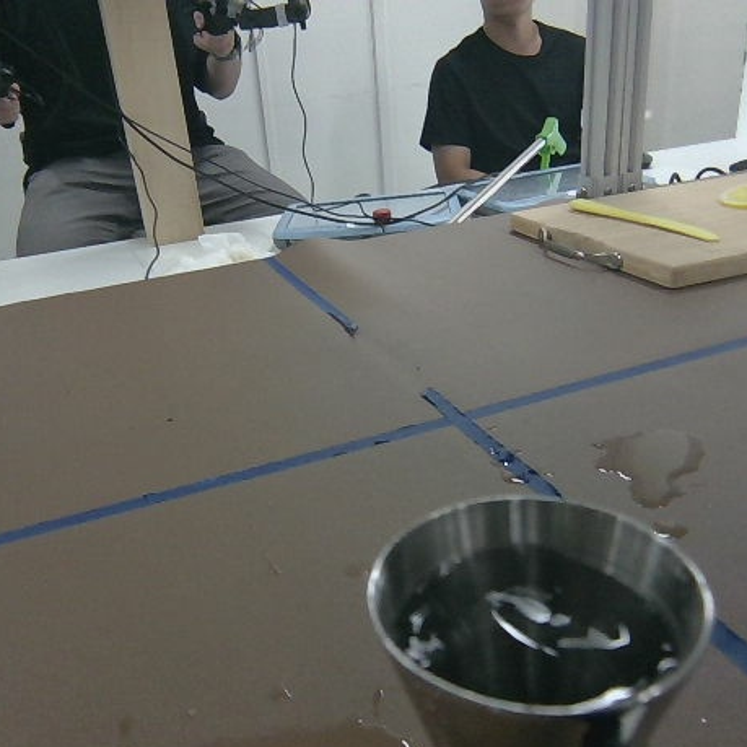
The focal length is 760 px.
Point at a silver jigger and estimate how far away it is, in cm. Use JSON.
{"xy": [544, 625], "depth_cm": 14.0}
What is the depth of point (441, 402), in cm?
42.8
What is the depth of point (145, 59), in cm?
119.4
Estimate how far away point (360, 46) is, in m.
2.593
